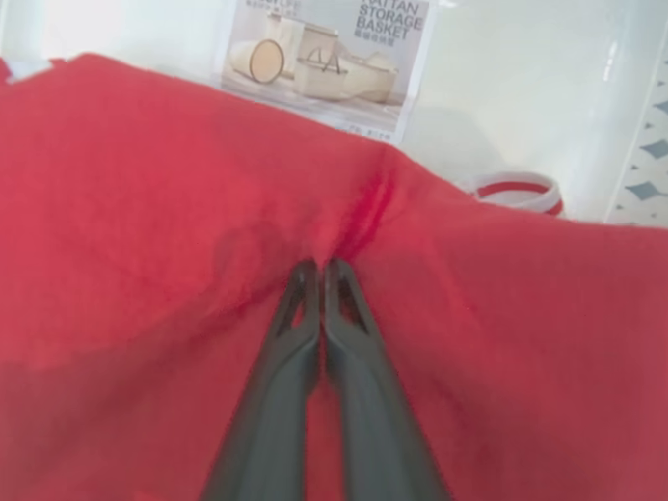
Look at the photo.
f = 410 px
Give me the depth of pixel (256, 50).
12.5 cm
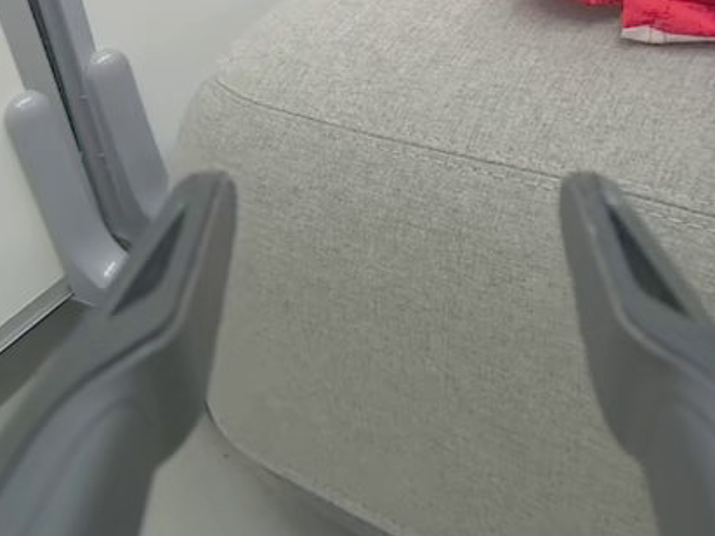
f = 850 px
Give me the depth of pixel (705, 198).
27.6 cm
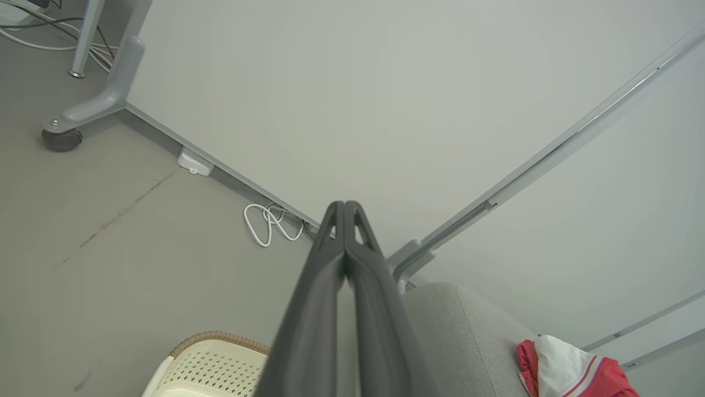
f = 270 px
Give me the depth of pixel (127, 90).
64.6 cm
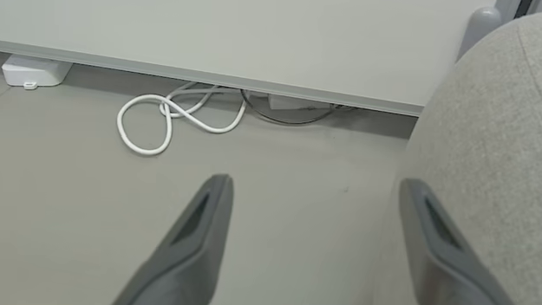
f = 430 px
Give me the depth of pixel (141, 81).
80.3 cm
